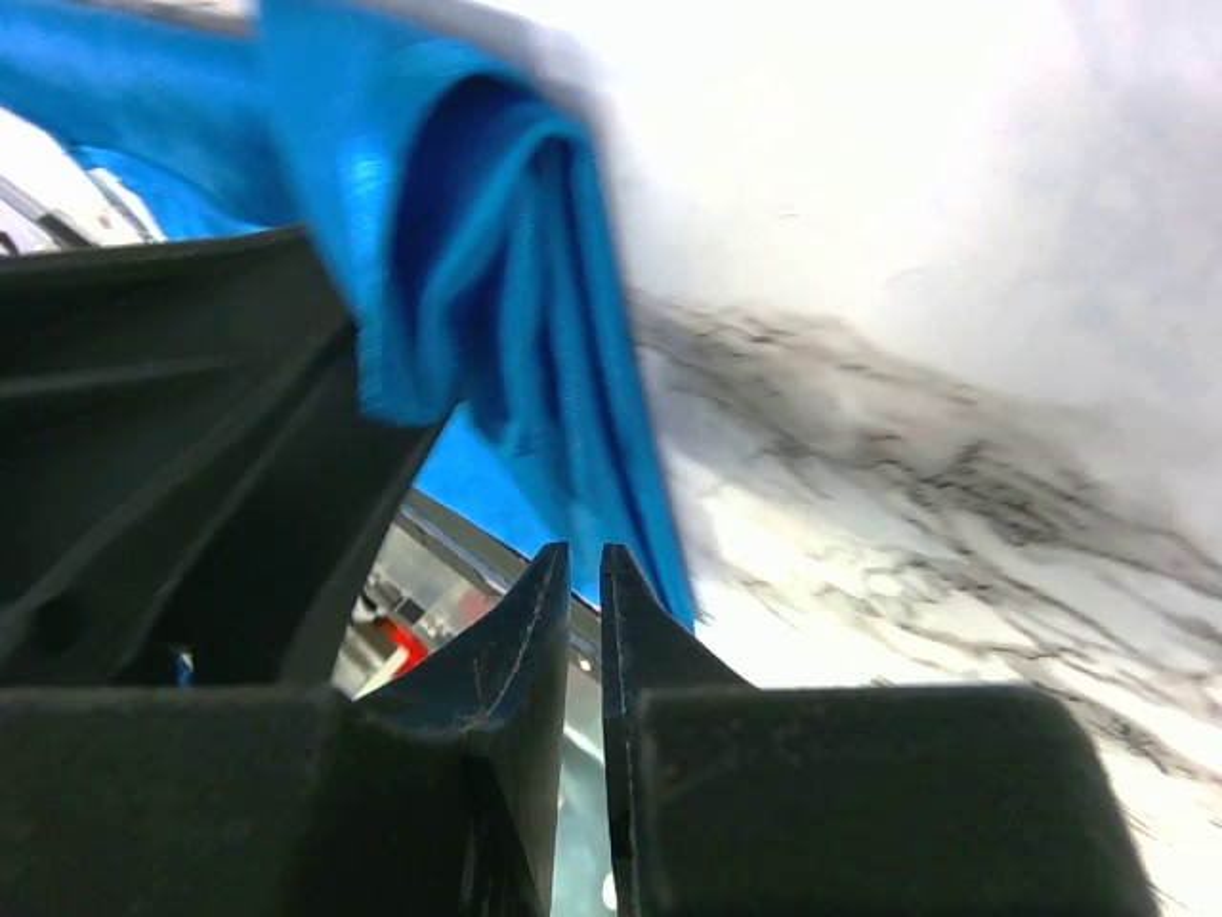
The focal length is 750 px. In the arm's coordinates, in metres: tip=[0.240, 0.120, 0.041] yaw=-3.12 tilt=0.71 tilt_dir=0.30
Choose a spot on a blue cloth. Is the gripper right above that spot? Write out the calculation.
Blue cloth: pixel (443, 190)
Where the gripper would land: (677, 459)
Gap right in the picture ≈ -0.025 m
Gap up in the picture ≈ 0.073 m
Picture right, in the arm's axes = (cos(yaw), sin(yaw)) = (cos(-3.12), sin(-3.12)) = (-1.000, -0.022)
Picture up, in the arm's axes = (-sin(yaw), cos(yaw)) = (0.022, -1.000)
Move = gap right × picture right + gap up × picture up = -0.025 × (-1.000, -0.022) + 0.073 × (0.022, -1.000) = (0.027, -0.072) m
Target = tip + move = (0.240, 0.120) + (0.027, -0.072) = (0.267, 0.048) m
Length of the move = √(0.027² + (-0.072)²) = 0.077 m
Lined up (within 0.02 m)? 0.077 ≥ 0.02, so no
